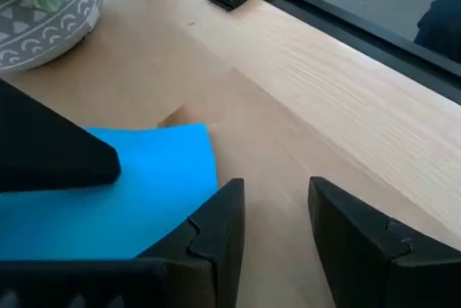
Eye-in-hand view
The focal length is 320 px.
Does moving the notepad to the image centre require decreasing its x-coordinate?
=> no
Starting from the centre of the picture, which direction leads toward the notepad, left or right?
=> left
